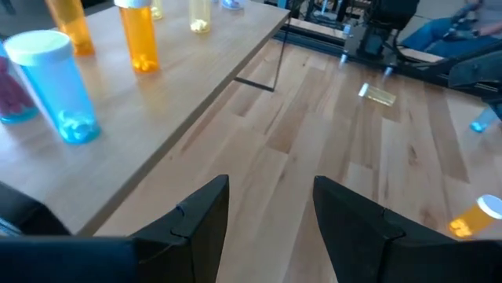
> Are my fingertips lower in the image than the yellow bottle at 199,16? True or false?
True.
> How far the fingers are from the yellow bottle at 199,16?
25.8 centimetres.
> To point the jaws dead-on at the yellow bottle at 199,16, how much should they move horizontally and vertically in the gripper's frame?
7.2 centimetres left, 9.4 centimetres up.
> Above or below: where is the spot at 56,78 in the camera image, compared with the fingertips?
Above.
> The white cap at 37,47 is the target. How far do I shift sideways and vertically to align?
11.7 centimetres left, 5.7 centimetres up.
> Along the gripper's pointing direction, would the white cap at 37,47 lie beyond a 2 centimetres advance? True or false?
True.
